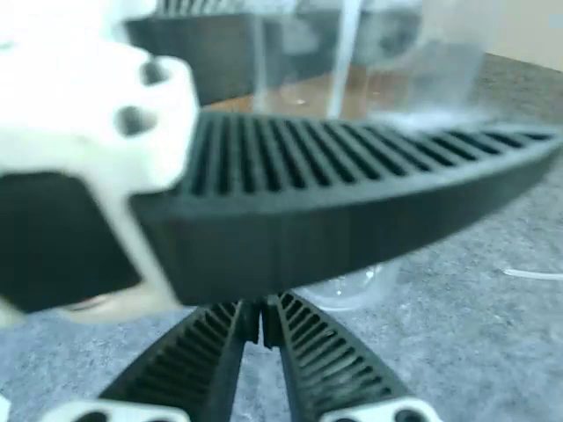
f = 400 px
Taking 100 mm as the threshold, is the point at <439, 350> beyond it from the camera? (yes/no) yes
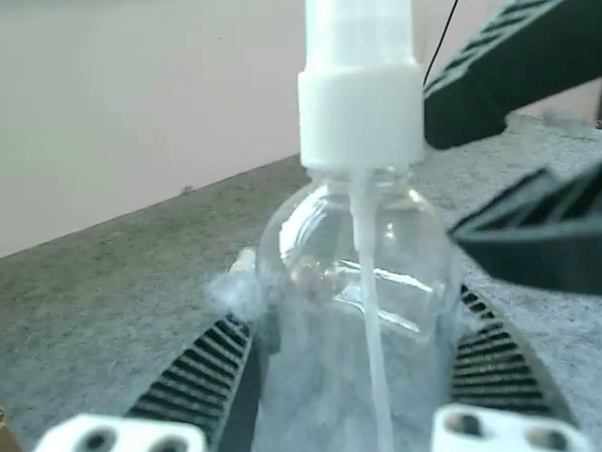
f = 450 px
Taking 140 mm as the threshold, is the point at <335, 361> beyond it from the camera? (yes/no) no
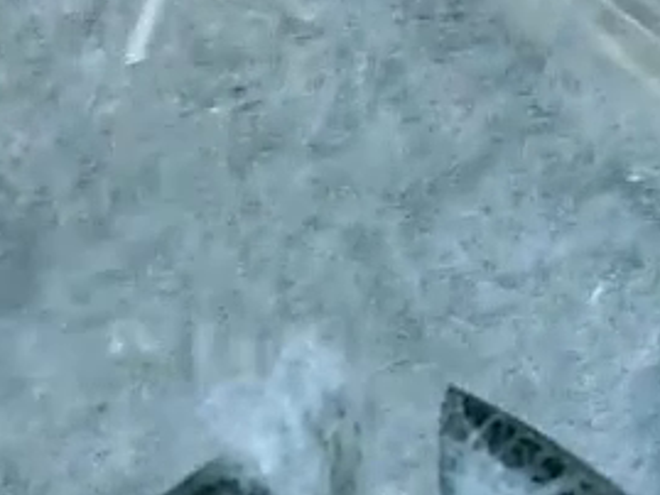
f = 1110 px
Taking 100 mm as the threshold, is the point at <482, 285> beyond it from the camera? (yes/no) yes
